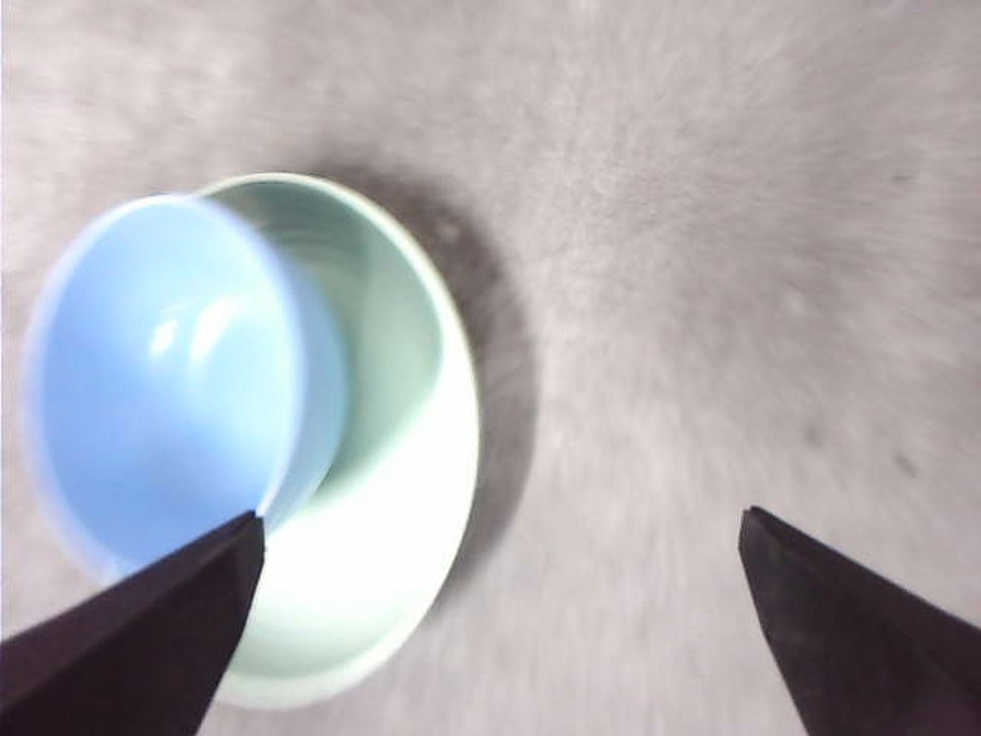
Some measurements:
Input: Is the blue bowl @ <189, 367> leftwards compared to the claw?
Output: yes
Input: How far left or right should I steer the arm to line up with the green plate @ <356, 571>? [centimeters]
Output: left by 5.6
Input: How much more forward travel do the fingers need to be level with the green plate @ <356, 571>? [centimeters] Digits only.
Output: 11.2
Input: tcp to the blue bowl @ <189, 367> along the approach axis, how far
[centimeters] Digits only.
Output: 16.7
